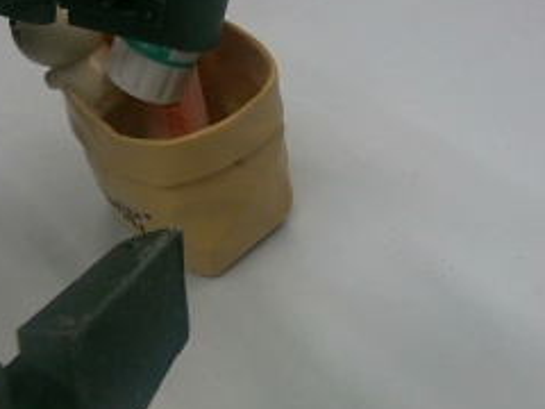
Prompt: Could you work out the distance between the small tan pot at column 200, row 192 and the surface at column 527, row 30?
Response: The distance is about 26.2 centimeters.

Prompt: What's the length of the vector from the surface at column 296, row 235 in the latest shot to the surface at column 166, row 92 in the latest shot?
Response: The distance is about 8.5 centimeters.

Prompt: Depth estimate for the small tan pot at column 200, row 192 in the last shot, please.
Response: Close to 16.9 centimeters.

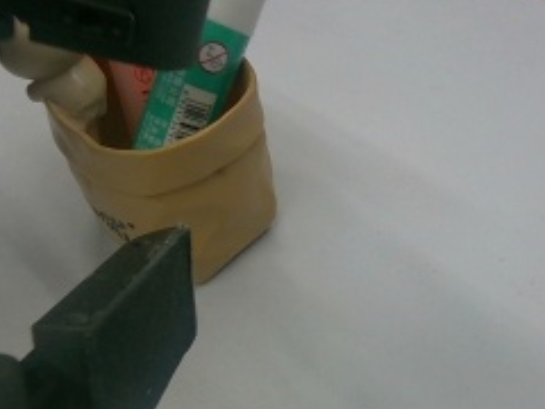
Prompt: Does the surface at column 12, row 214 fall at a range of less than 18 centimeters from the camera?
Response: No.

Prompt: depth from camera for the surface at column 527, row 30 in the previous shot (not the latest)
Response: About 30.9 centimeters.

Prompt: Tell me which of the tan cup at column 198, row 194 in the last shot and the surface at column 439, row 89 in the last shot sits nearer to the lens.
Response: Going with the tan cup at column 198, row 194 in the last shot.

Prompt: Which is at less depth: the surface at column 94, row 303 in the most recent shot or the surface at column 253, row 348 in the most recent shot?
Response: Closer: the surface at column 94, row 303 in the most recent shot

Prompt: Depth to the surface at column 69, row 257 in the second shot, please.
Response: The camera is 22.8 centimeters from the surface at column 69, row 257 in the second shot.

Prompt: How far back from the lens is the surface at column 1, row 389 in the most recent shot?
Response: 6.1 centimeters.

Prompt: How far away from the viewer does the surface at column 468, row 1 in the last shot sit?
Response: Approximately 34.9 centimeters.

